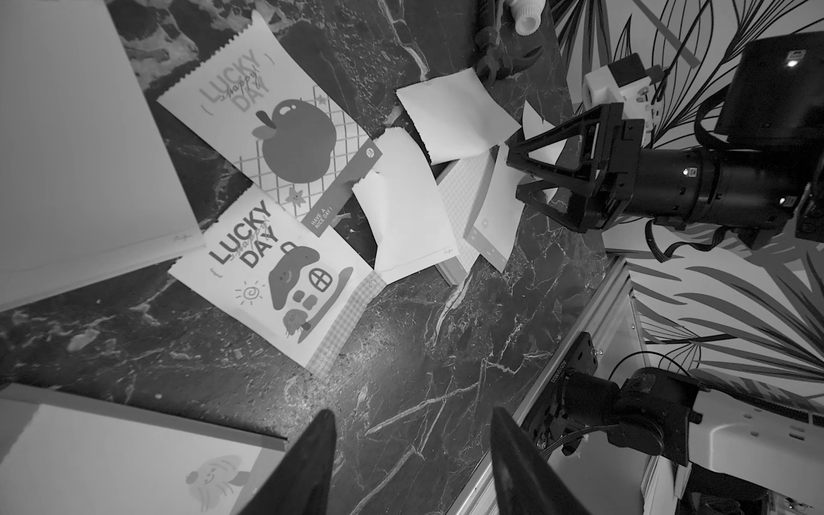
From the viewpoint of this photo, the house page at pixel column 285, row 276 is 216 mm away.
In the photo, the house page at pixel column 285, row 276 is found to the left of the gripper.
